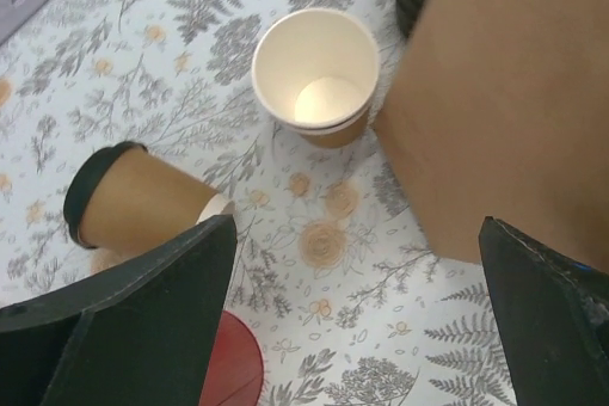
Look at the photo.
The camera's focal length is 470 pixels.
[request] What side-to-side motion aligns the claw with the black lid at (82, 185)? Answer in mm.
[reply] 197 millimetres to the left, roughly.
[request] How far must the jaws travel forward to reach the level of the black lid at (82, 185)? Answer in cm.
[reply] Looks like 12.0 centimetres.
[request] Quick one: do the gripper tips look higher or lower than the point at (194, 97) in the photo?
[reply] In the photo, the gripper tips appear lower than the point at (194, 97).
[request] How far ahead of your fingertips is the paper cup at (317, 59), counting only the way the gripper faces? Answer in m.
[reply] That'd be 0.216 metres.
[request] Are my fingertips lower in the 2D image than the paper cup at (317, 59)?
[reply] Yes.
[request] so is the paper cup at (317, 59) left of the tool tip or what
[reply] yes
